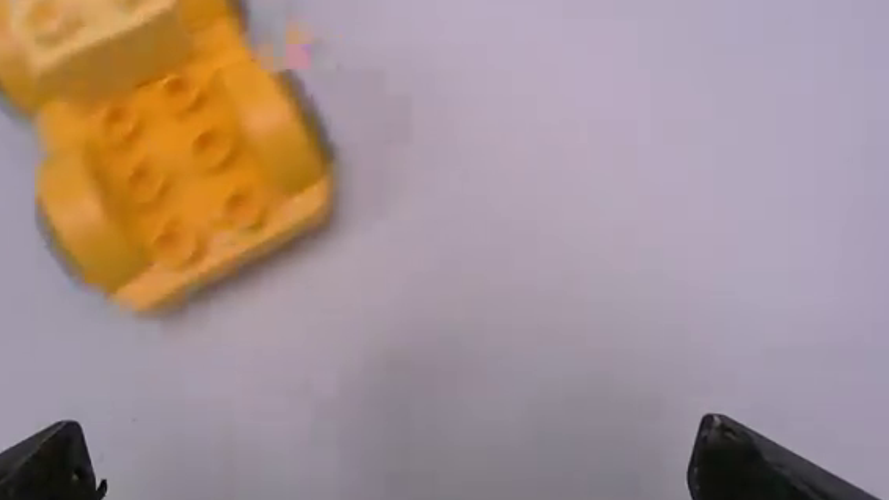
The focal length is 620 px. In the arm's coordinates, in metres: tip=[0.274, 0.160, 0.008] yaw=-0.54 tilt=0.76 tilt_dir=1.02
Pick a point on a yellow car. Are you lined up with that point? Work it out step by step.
Yellow car: at (189, 164)
Going straight down, the gripper lands at: (392, 443)
Gap right in the image ~ -0.044 m
Gap up in the image ~ 0.059 m
Image right, in the arm's axes = (cos(yaw), sin(yaw)) = (cos(-0.54), sin(-0.54)) = (0.858, -0.514)
Image up, in the arm's axes = (-sin(yaw), cos(yaw)) = (0.514, 0.858)
Move = gap right * image right + gap up * image up = -0.044 * (0.858, -0.514) + 0.059 * (0.514, 0.858) = (-0.007, 0.073) m
Goal = tip + move = (0.274, 0.160) + (-0.007, 0.073) = (0.267, 0.233) m
Length of the move = sqrt((-0.007)**2 + 0.073**2) = 0.073 m
Lined up (within 0.02 m)? 0.073 >= 0.02, so no
